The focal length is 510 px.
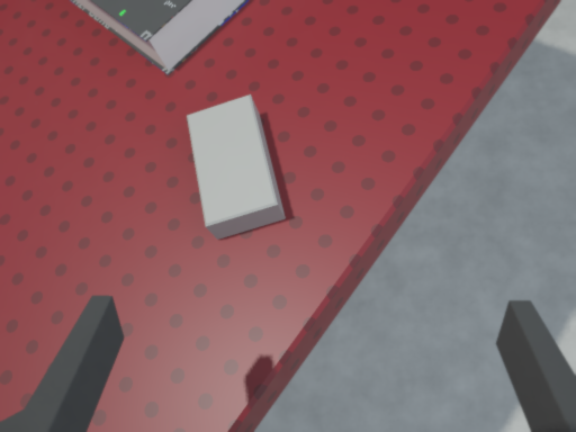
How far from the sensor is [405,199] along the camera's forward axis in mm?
229

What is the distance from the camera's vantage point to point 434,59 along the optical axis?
0.249m

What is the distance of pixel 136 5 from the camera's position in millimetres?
271

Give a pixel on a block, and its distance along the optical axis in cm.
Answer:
(234,168), 22.7 cm

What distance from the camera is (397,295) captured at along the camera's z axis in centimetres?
106.2

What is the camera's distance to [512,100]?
1.189 metres

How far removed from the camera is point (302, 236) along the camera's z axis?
22.6cm

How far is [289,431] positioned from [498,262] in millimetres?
545

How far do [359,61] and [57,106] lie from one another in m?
0.173

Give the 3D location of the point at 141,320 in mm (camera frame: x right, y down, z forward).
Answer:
(-65, 46, 226)

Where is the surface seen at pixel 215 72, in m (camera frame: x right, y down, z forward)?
(-0.040, -0.078, 0.276)

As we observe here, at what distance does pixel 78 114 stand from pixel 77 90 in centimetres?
1.8

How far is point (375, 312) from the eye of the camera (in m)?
1.058

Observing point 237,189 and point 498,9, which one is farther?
point 498,9

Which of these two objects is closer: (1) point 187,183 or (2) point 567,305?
(1) point 187,183

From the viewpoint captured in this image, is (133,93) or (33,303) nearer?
(33,303)

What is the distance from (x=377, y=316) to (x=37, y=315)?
88.5 centimetres

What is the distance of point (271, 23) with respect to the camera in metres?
0.282
